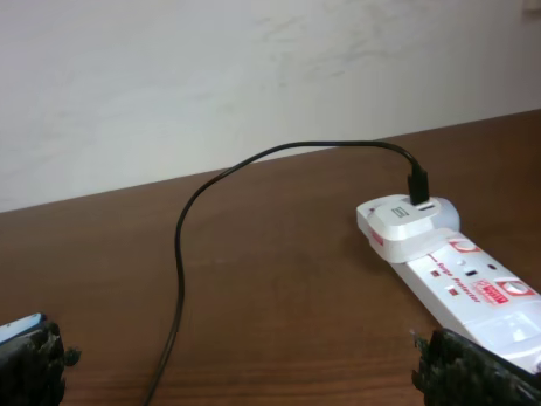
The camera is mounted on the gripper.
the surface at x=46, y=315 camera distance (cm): 39
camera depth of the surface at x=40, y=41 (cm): 54
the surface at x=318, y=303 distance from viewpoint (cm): 33
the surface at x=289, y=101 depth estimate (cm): 58
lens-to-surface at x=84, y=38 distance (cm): 53
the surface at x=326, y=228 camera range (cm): 43
